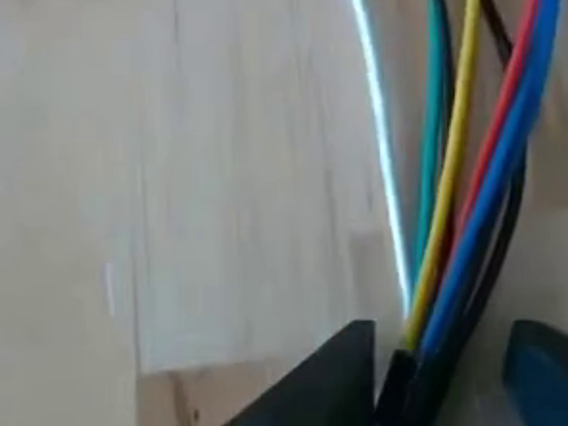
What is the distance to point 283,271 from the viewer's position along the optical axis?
0.11 m

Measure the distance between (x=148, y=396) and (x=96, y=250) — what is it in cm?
2.8

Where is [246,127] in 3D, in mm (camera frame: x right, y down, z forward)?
(-6, -15, 115)

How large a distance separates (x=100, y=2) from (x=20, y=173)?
0.04 metres

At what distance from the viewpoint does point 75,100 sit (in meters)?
0.13

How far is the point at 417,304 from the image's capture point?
95 millimetres

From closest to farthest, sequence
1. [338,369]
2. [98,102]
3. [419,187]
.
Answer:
[338,369] → [419,187] → [98,102]

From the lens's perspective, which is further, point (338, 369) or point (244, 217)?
point (244, 217)

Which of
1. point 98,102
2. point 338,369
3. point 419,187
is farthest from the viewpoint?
point 98,102

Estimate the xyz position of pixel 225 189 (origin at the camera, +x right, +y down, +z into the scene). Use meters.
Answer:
(-0.010, -0.004, 0.114)

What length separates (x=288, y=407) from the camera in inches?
2.78

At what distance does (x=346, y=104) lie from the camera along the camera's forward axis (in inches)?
4.36

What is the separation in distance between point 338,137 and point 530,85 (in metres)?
0.03

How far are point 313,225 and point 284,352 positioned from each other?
0.02m

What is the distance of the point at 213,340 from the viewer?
108 millimetres

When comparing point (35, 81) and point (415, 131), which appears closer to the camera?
point (415, 131)

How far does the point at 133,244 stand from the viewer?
11.7cm

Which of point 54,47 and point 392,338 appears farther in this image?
point 54,47

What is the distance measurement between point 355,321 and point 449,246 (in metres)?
0.02

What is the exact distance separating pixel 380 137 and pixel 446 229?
0.82 inches

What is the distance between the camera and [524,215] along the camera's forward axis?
0.316 ft

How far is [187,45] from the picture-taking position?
122 millimetres

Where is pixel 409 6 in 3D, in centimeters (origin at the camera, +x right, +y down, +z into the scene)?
(2.3, -3.7, 11.1)
